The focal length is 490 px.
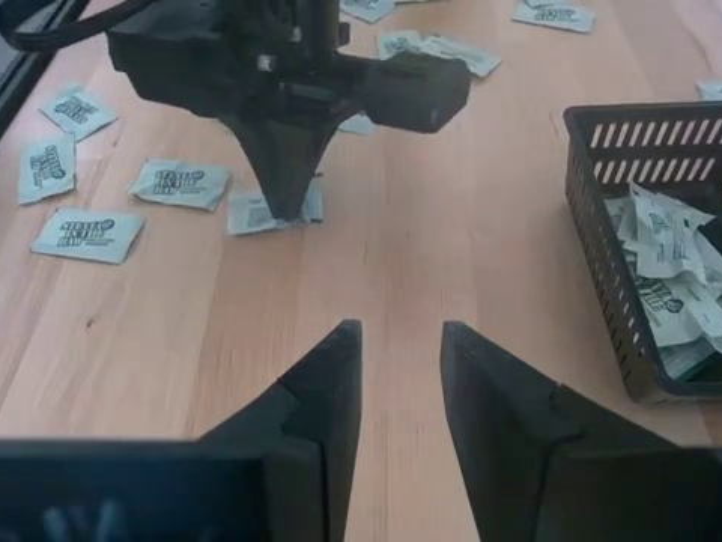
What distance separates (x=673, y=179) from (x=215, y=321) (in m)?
0.274

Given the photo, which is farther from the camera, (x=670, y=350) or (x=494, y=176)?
(x=494, y=176)

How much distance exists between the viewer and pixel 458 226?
0.285 m

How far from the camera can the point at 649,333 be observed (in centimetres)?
18.5

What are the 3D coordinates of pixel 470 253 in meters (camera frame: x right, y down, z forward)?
(0.061, -0.010, 0.273)

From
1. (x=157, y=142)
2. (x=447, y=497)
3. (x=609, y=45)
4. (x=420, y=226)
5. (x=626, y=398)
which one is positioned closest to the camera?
(x=447, y=497)

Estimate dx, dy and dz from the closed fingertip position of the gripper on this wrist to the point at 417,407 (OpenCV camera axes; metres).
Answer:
(0.017, 0.044, 0.117)

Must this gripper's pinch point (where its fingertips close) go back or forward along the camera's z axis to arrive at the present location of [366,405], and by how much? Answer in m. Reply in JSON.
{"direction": "forward", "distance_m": 0.118}

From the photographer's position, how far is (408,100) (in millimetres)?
210

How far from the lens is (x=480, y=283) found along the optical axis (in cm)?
26.2

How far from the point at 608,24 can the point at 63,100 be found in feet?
1.437

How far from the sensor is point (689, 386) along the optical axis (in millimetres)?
171

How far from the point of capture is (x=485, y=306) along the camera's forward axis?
25.4 cm

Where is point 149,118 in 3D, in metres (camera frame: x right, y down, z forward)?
(-0.156, -0.113, 0.355)

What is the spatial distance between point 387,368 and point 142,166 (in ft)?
0.718

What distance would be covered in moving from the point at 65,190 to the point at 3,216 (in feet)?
0.131

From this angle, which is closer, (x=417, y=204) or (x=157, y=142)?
(x=417, y=204)

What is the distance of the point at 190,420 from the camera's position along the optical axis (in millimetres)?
227

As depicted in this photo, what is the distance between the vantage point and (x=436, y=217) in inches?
11.37

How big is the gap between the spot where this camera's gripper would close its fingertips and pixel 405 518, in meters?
0.124

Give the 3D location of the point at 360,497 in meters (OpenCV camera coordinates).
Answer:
(0.000, 0.097, 0.205)

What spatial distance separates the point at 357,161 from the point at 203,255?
0.376 feet

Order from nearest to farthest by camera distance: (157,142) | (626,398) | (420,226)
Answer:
(626,398) < (420,226) < (157,142)

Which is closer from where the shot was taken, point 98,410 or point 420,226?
point 98,410

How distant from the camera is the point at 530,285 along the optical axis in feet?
0.853

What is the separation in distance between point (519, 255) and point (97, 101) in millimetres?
332

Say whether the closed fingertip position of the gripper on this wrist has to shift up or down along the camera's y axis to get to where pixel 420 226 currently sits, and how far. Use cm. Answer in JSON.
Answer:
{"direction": "up", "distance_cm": 4.5}
